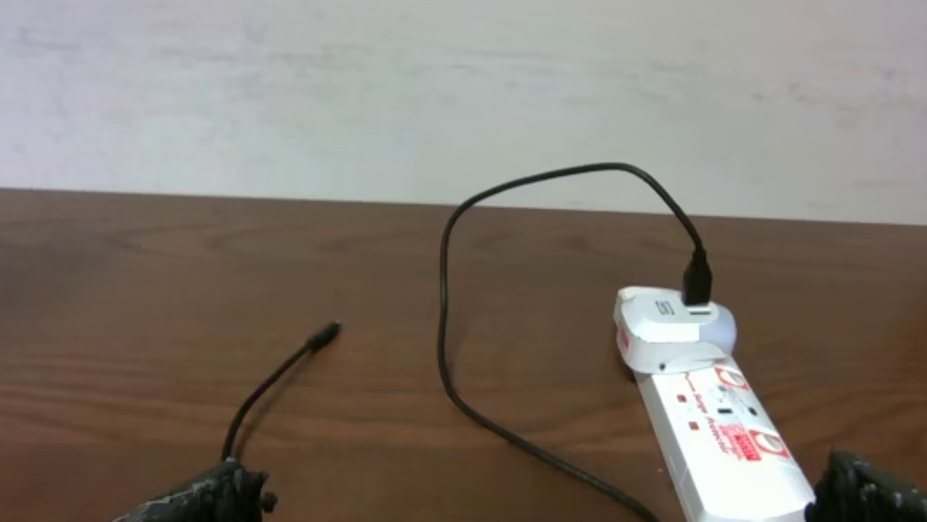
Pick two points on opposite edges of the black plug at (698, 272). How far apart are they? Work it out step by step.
Real span ≈ 3.5 cm
Edges: (695, 304), (701, 249)
Span in pixels = sqrt((701 - 695)^2 + (304 - 249)^2) = 55 px
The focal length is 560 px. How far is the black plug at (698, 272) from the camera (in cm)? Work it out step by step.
Distance = focal length * real span / span in pixels = 560 * 3.5 / 55 = 35.6 cm
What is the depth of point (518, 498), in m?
0.289
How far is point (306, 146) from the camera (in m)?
0.563
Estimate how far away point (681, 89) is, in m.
0.552
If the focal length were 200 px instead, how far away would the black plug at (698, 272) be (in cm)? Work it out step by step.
Distance = focal length * real span / span in pixels = 200 * 3.5 / 55 = 12.7 cm
